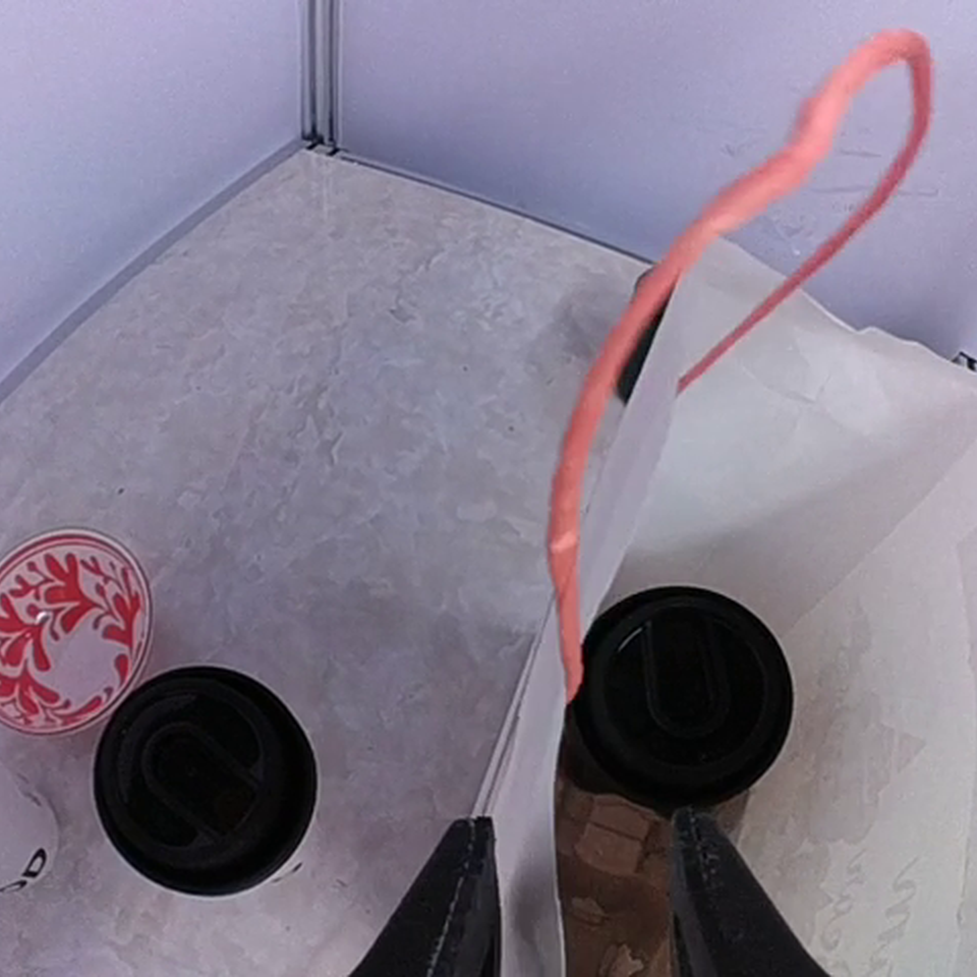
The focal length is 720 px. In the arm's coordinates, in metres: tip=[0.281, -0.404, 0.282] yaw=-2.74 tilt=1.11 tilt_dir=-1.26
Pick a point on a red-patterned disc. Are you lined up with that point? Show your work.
Red-patterned disc: at (58, 627)
Going straight down, the gripper lands at: (488, 922)
Gap right in the picture ~ -0.255 m
Gap up in the picture ~ 0.124 m
Picture right, in the arm's axes = (cos(yaw), sin(yaw)) = (cos(-2.74), sin(-2.74)) = (-0.920, -0.391)
Picture up, in the arm's axes = (-sin(yaw), cos(yaw)) = (0.391, -0.920)
Move = gap right * picture right + gap up * picture up = -0.255 * (-0.920, -0.391) + 0.124 * (0.391, -0.920) = (0.283, -0.014) m
New position = tip + move = (0.281, -0.404) + (0.283, -0.014) = (0.564, -0.418) m
Length of the move = sqrt(0.283**2 + (-0.014)**2) = 0.283 m
Lined up (within 0.02 m)? 0.283 >= 0.02, so no
